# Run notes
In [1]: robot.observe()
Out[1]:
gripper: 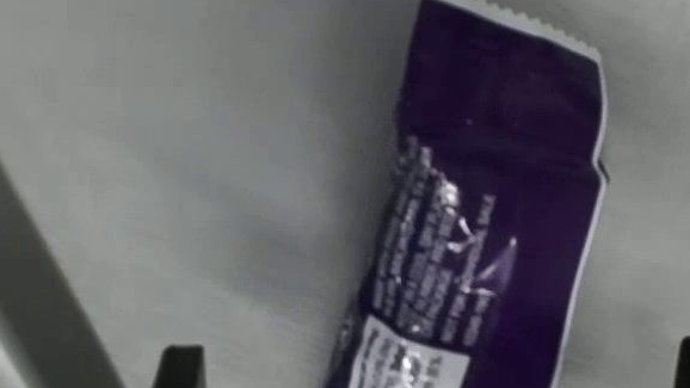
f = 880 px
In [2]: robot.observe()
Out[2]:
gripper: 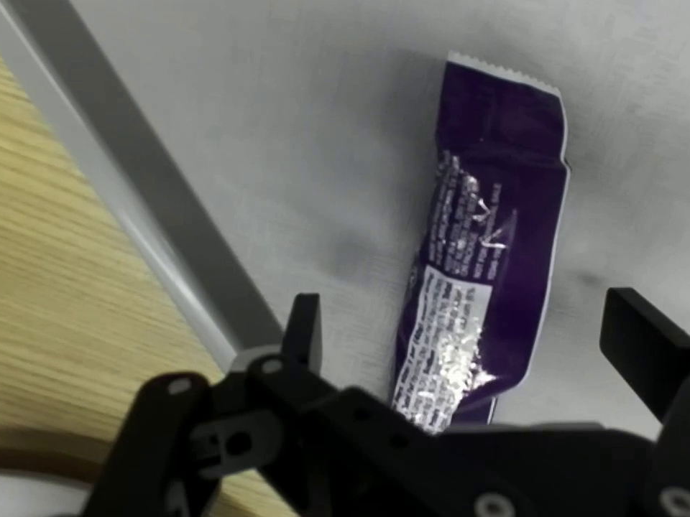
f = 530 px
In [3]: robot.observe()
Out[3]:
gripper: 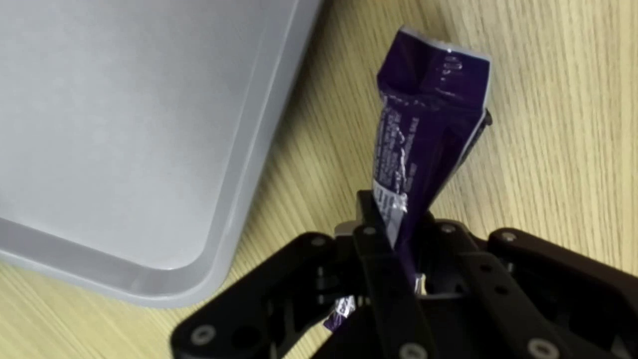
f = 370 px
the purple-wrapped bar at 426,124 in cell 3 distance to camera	11.7 cm
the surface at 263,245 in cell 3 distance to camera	22.8 cm
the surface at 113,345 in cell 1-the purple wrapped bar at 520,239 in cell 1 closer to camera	The purple wrapped bar at 520,239 in cell 1
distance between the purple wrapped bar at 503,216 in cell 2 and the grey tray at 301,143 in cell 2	6.7 cm
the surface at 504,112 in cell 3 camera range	17.3 cm
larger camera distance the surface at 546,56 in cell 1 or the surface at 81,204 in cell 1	The surface at 81,204 in cell 1
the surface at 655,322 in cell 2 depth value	13.3 cm
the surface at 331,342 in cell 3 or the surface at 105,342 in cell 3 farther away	The surface at 105,342 in cell 3
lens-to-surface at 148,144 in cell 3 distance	20.2 cm
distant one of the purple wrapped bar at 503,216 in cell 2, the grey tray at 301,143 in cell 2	The grey tray
